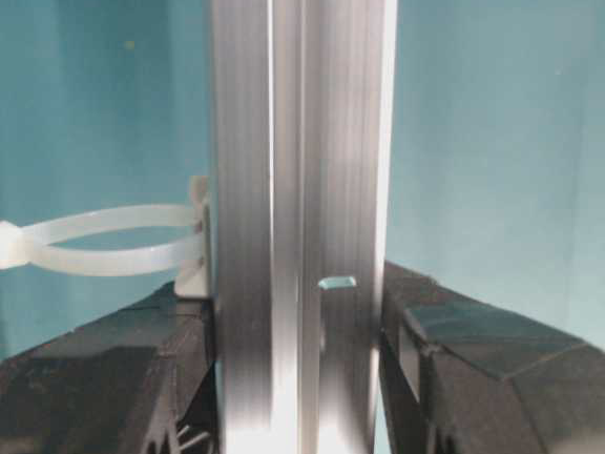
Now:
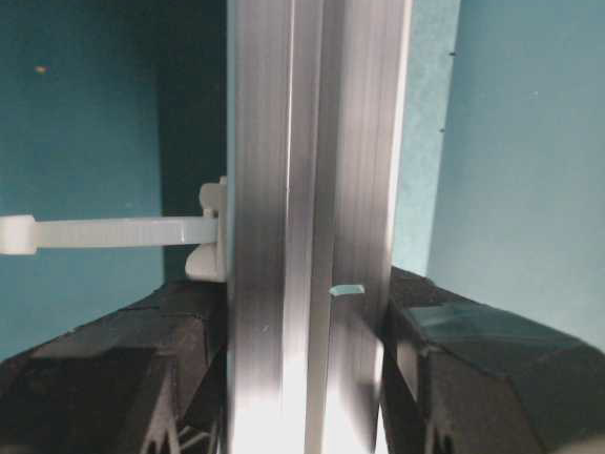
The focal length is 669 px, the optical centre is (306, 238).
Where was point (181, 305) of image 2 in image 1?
on the gripper
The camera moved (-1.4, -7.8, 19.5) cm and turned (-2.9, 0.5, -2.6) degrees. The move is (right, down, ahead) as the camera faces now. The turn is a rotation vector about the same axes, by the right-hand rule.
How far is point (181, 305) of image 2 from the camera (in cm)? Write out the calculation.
Same point in image 1: it moves with the camera, so can't triangulate
Depth ≈ 11.2 cm
